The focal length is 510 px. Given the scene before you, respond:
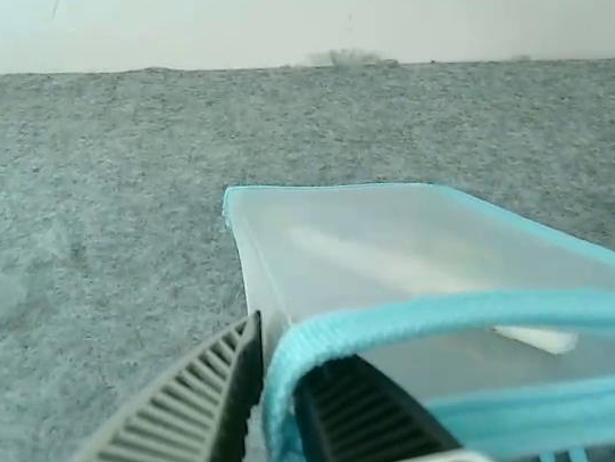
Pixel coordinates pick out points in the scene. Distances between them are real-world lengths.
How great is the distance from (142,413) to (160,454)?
0.51 inches

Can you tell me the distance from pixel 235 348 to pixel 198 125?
23.9 centimetres

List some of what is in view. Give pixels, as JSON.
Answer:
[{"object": "pouch", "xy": [412, 253]}]

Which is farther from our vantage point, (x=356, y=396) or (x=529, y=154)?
(x=529, y=154)

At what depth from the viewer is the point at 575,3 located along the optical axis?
1.297 ft

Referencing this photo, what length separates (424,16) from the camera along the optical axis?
0.394 m

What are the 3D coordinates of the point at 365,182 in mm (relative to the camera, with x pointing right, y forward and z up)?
(33, 294, 28)

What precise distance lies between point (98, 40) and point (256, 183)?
0.623 ft

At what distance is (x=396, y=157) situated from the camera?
306mm

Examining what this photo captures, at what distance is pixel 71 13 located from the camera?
0.374 meters

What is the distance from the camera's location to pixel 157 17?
380 millimetres

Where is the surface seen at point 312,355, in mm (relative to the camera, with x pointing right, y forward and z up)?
(1, 105, -26)

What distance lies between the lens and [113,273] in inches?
9.94

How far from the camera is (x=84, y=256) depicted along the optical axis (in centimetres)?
26.0

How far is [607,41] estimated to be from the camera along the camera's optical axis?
1.317 ft

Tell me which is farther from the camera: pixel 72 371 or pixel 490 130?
pixel 490 130

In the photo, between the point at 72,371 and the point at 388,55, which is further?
the point at 388,55

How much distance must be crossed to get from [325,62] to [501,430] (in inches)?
12.80
